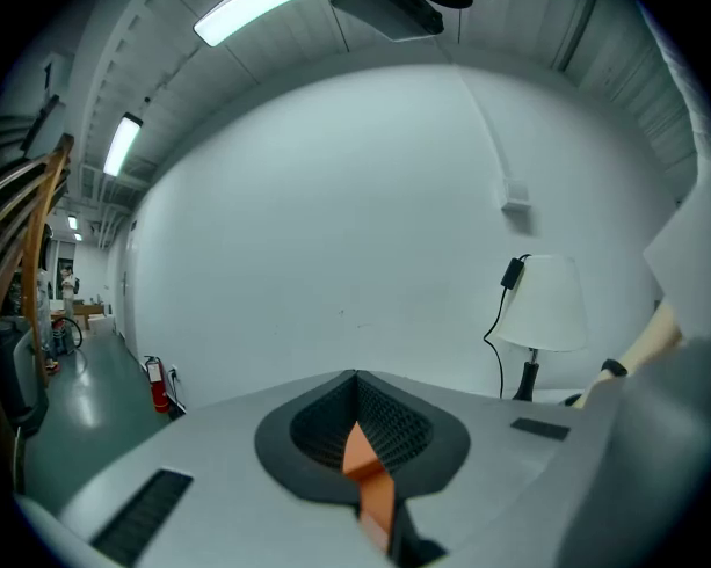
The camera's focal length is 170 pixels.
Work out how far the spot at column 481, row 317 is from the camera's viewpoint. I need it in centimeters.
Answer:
41.2
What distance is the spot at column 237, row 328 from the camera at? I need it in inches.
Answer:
25.2
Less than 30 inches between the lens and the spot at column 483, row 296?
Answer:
yes
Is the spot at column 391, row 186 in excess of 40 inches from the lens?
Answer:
no
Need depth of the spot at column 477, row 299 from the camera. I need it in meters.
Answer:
0.418
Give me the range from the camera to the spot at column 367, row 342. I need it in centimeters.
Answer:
49.4
